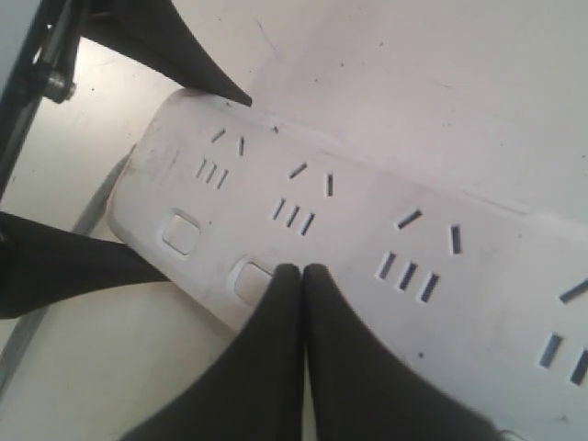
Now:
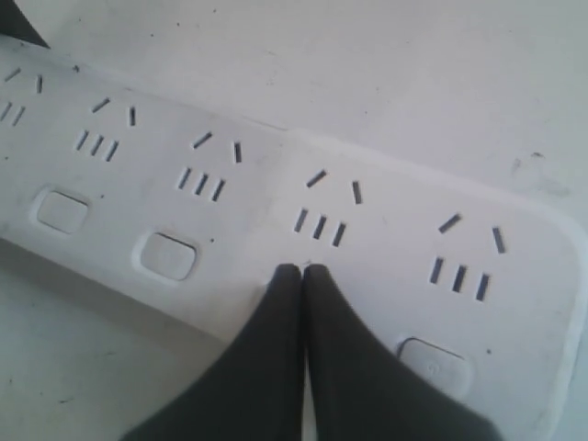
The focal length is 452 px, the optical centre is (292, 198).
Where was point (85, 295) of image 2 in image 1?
hidden
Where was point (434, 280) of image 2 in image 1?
out of view
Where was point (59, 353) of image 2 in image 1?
hidden
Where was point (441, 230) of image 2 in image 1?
out of view
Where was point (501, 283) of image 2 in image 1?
out of view
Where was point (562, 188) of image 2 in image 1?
out of view
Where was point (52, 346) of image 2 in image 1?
hidden
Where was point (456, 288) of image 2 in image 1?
out of view
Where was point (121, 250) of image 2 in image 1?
hidden
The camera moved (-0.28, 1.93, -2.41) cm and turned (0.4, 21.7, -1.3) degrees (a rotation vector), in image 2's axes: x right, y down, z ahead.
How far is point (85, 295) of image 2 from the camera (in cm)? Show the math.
Match in image 1: hidden, so can't triangulate
Depth by eye ≈ 16.9 cm
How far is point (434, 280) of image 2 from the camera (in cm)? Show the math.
Match in image 1: out of view, so can't triangulate
Depth by eye ≈ 12.5 cm
